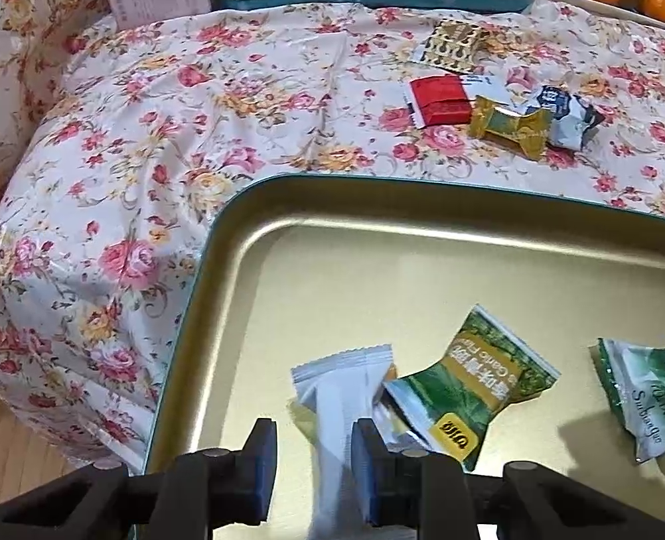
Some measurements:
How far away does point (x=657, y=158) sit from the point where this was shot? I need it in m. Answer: 0.293 m
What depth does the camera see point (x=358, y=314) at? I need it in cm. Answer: 23.9 cm
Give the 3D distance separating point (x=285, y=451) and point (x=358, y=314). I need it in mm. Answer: 74 mm
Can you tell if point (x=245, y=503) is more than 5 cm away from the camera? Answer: Yes
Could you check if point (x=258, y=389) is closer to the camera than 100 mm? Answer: No
